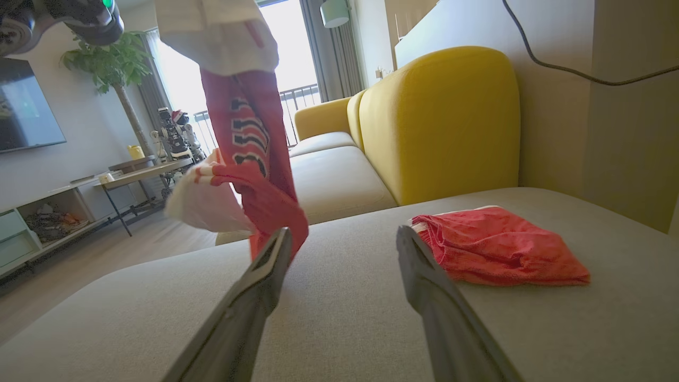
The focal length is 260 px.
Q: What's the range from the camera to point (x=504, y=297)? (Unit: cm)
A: roughly 27.3 cm
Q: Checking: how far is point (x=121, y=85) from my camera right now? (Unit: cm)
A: roughly 287.4 cm
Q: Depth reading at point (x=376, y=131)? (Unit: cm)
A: roughly 100.4 cm
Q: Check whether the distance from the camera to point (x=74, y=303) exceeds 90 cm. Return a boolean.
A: false
